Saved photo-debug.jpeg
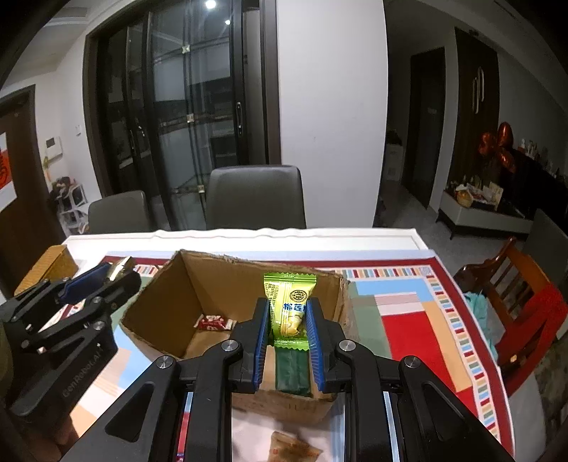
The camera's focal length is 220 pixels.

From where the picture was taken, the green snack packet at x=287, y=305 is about 11.8 cm away.
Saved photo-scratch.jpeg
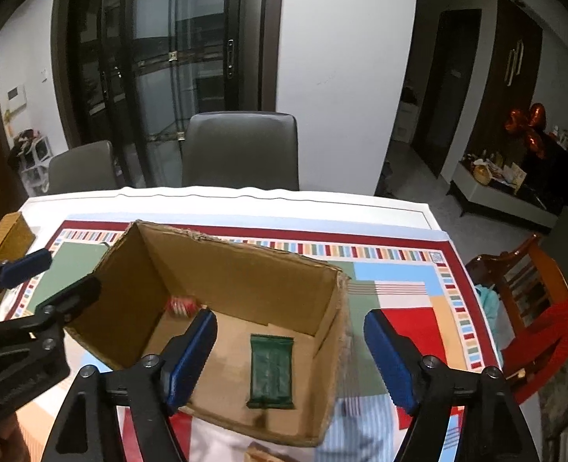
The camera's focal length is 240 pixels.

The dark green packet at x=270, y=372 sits 24.6 cm from the camera.
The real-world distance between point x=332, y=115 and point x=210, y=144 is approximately 65.1 cm.
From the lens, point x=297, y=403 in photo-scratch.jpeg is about 23.0 cm away.
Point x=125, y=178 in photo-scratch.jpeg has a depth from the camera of 153.9 cm.
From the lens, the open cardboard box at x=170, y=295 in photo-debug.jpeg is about 27.3 cm away.
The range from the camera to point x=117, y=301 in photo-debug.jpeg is 11.1 cm.
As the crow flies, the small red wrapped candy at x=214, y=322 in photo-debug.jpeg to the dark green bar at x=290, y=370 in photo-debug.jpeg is 14.3 cm.
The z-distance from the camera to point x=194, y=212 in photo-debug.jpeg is 158.1 cm.
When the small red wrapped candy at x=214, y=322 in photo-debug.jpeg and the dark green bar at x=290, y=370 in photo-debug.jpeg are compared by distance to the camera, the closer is the dark green bar.
